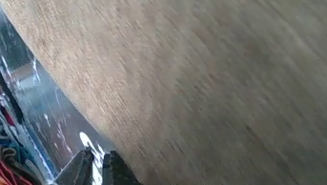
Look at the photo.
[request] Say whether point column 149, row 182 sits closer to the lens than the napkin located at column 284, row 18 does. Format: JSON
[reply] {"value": false}
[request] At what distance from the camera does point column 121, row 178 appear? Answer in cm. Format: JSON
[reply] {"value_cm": 10.8}
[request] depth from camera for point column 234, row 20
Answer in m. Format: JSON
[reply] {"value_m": 0.061}
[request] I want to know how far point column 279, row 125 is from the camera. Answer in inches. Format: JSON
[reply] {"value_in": 2.4}
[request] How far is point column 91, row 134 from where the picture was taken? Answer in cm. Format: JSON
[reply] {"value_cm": 17.4}
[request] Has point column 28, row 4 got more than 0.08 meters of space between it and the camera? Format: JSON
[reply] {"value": true}
